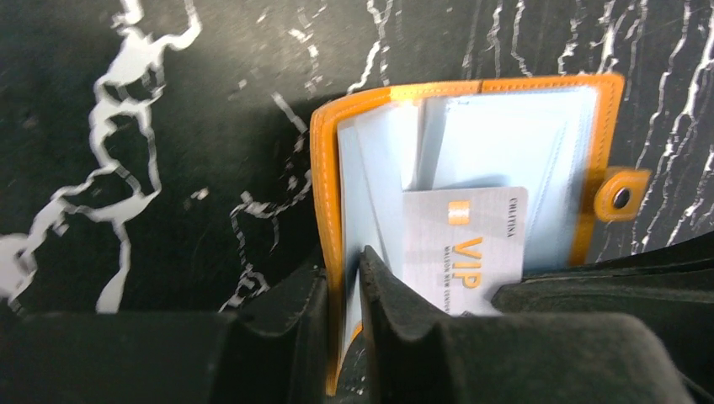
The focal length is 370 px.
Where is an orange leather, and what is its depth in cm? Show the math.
Pixel: (623, 178)
Opposite edges: (612, 221), (628, 167)
Apparent size = sqrt((628 - 612)^2 + (221 - 167)^2) = 56 px
True size: about 2.3 cm
Depth = focal length * true size / apparent size = 370 * 2.3 / 56 = 15.2 cm
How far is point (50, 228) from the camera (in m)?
0.108
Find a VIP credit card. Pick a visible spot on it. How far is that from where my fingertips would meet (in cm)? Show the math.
Where the fingertips would meet: at (344, 248), depth: about 14.9 cm
VIP credit card: at (465, 223), depth: about 15.3 cm
Forward = object depth - fingertip depth = 15.3 - 14.9 = 0.4 cm
Right of the fingertips: about 5.1 cm
Down from the fingertips: about -1.0 cm
Straight-line distance = sqrt(forward^2 + right^2 + down^2) = sqrt(0.4^2 + 5.1^2 + (-1.0)^2) = 5.2 cm
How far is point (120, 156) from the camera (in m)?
0.110
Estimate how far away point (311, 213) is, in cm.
14.4
